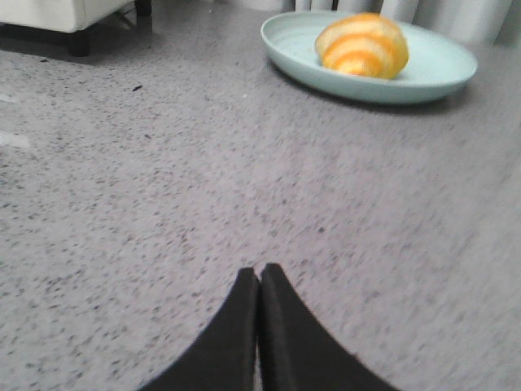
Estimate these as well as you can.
| Image-frame vertical shift to point the gripper at the bread | up |
| hand lateral shift for the bread | right by 8.8 cm |
| gap fingertips the plate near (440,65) | 37.3 cm |
| the bread camera range | 33.8 cm |
